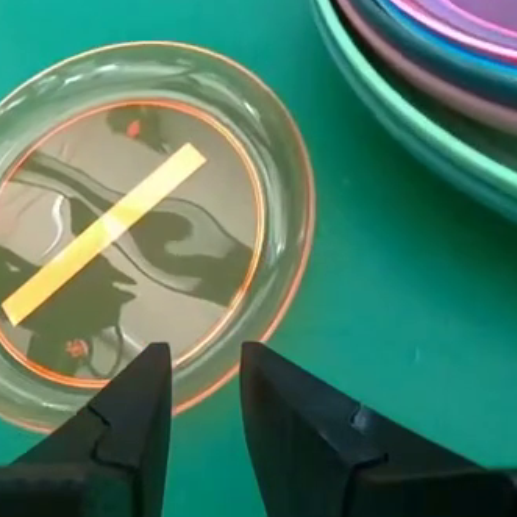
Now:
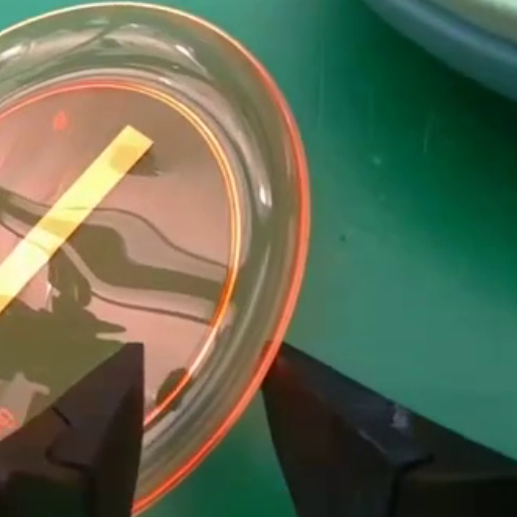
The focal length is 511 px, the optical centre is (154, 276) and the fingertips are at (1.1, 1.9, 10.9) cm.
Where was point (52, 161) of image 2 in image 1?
[125, 159]
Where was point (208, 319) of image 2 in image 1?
[226, 302]
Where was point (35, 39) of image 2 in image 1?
[128, 63]
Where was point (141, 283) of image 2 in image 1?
[179, 272]
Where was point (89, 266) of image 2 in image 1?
[144, 251]
